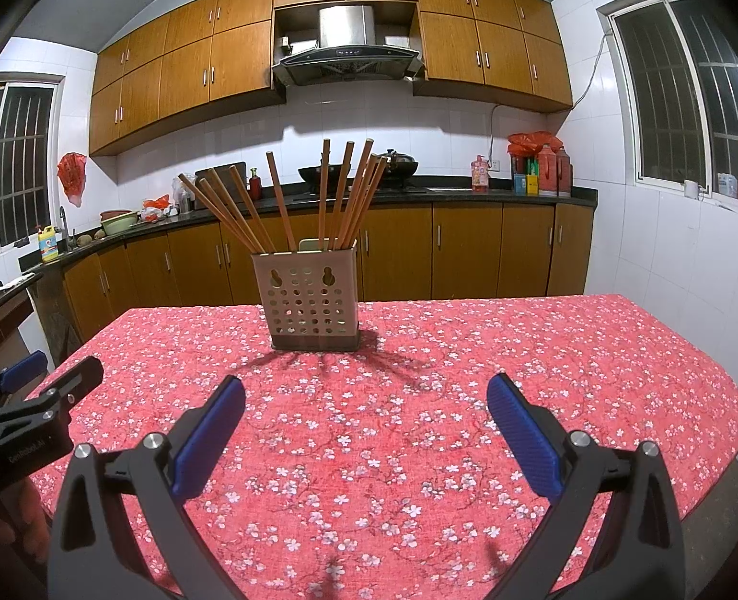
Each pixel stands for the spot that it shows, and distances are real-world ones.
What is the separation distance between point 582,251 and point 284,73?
2205mm

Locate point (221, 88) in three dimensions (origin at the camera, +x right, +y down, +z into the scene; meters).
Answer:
(-0.887, -1.269, 1.260)

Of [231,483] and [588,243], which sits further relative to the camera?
[588,243]

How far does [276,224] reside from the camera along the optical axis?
4.669 feet

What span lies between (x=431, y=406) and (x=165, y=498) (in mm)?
280

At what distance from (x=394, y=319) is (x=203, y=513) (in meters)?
0.391

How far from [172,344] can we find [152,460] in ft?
1.493

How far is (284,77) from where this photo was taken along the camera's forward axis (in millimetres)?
1408

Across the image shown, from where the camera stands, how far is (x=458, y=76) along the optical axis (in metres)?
1.325

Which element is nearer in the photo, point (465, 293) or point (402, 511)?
point (402, 511)

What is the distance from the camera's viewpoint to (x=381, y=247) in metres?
1.508

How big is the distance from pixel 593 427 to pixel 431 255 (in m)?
1.374

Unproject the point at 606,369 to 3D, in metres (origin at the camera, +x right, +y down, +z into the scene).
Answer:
(0.329, 0.098, 0.301)

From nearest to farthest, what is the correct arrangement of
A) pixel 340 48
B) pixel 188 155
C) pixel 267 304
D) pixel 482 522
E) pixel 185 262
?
pixel 482 522, pixel 267 304, pixel 340 48, pixel 185 262, pixel 188 155

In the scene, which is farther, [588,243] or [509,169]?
[509,169]

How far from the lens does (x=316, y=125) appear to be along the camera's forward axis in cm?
172.6

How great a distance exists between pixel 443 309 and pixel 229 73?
1827 mm

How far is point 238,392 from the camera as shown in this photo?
0.337 ft

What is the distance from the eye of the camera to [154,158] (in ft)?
5.515

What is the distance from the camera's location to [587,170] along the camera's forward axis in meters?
1.440

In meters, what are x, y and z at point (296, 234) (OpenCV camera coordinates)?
(-0.369, -0.337, 1.451)

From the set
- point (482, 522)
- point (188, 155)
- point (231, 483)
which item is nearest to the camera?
point (482, 522)

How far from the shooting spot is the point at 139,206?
180.5cm
